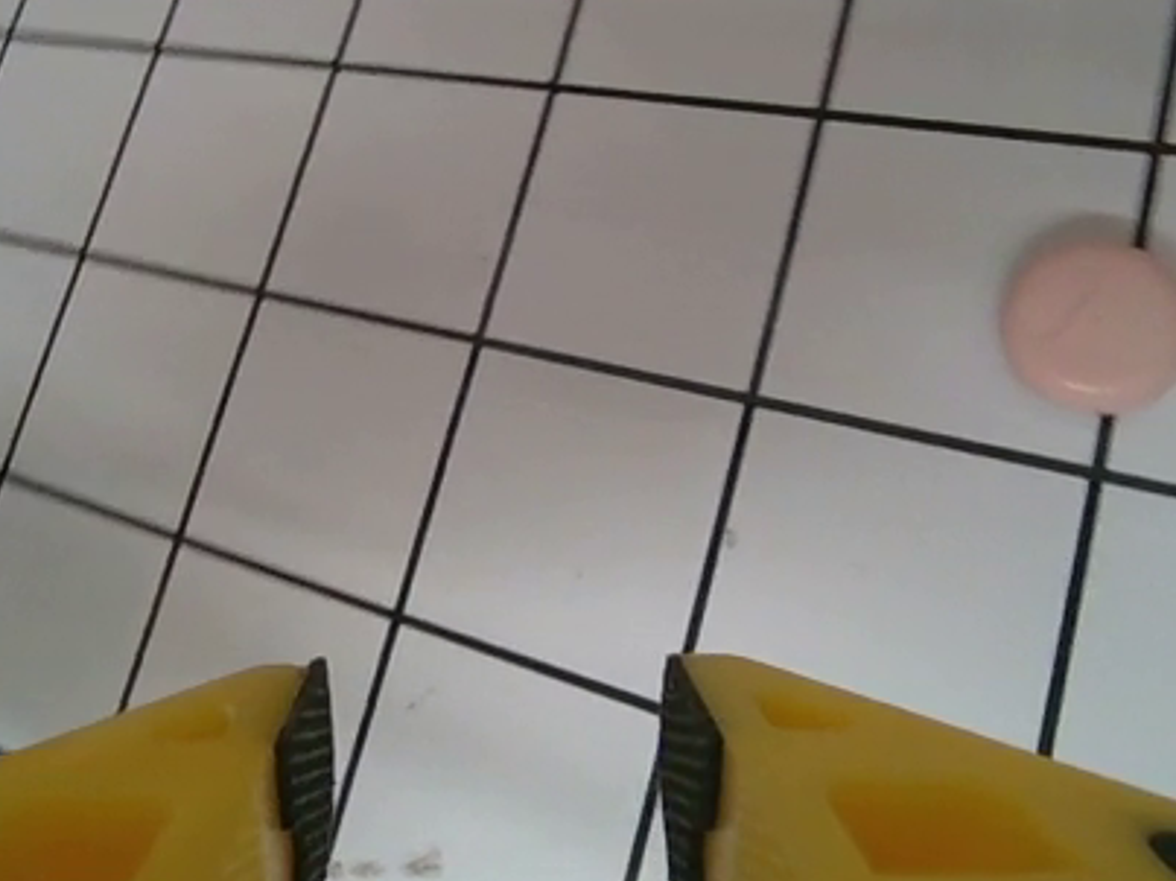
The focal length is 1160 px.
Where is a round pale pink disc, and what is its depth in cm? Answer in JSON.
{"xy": [1095, 313], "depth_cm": 31.6}
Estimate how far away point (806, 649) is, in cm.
34.0
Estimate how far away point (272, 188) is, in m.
0.473
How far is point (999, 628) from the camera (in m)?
0.321
